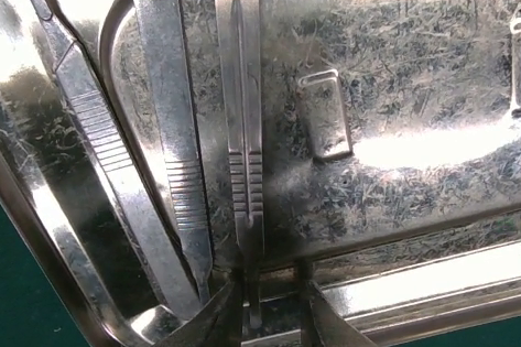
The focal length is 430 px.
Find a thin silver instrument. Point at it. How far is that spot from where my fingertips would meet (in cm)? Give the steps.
Where the fingertips would meet: at (272, 284), depth ≈ 14.8 cm
Thin silver instrument: at (94, 119), depth ≈ 11.9 cm
Ahead = object depth - fingertip depth = 11.9 - 14.8 = -2.9 cm
Right of the fingertips ≈ -4.8 cm
Down from the fingertips ≈ -5.1 cm
Distance = sqrt(ahead^2 + right^2 + down^2) = sqrt((-2.9)^2 + (-4.8)^2 + (-5.1)^2) = 7.6 cm
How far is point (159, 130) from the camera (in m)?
0.121
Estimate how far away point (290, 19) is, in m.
0.110
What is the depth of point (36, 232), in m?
0.130
